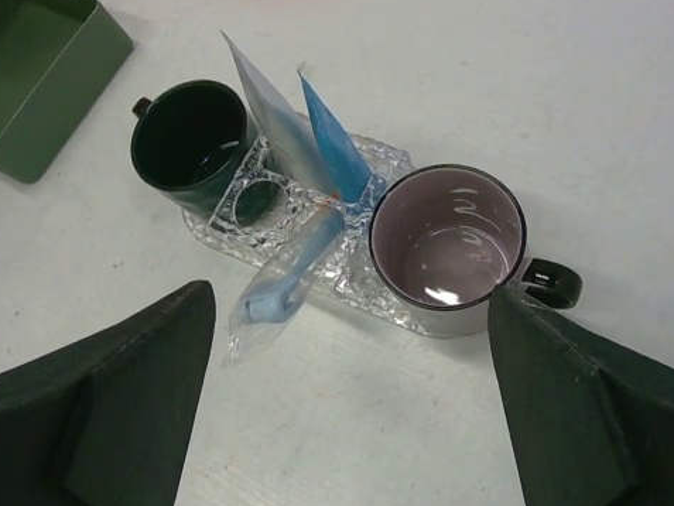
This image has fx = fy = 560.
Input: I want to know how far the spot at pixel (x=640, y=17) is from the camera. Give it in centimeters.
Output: 42.0
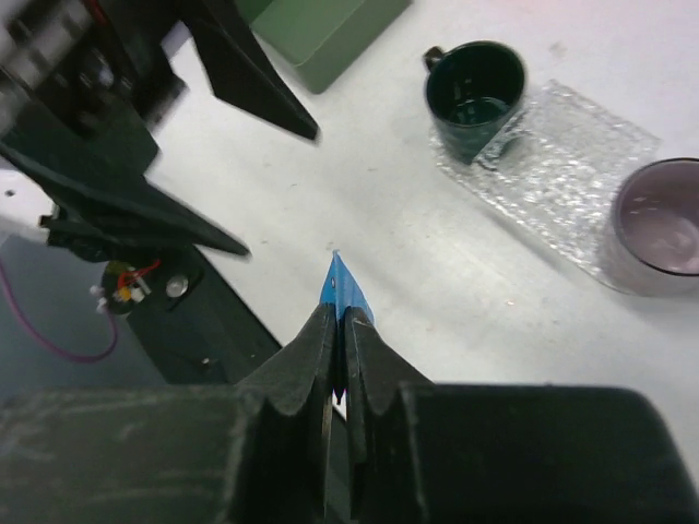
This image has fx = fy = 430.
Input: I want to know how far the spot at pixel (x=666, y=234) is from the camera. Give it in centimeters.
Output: 36.5
